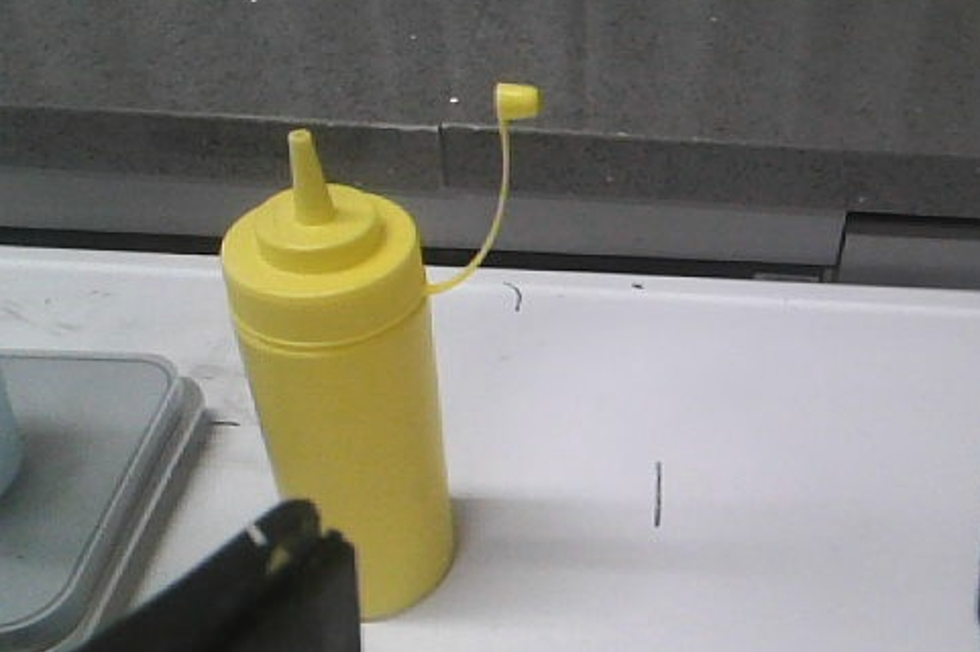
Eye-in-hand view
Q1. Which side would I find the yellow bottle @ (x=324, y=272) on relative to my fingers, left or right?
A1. Left.

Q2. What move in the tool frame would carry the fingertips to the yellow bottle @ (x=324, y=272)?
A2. Left by 0.101 m; down by 0.031 m; forward by 0.189 m.

